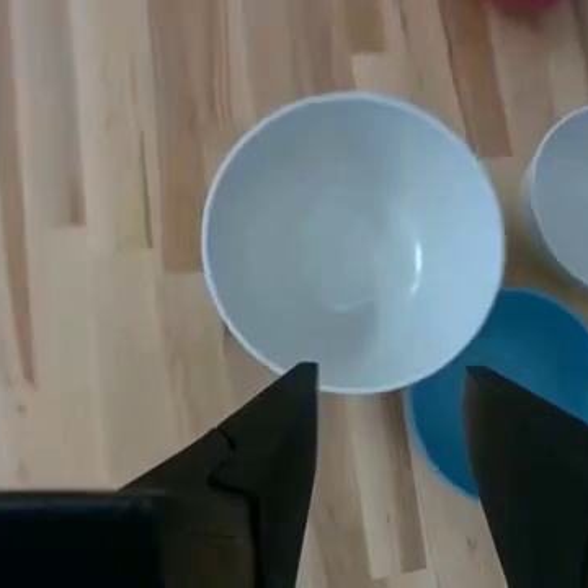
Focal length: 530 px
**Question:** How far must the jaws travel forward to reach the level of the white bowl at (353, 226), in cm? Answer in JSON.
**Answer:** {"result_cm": 21.2}

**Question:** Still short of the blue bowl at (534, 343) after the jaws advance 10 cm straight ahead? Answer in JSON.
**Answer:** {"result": true}

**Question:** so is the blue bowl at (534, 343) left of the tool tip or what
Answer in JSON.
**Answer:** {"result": false}

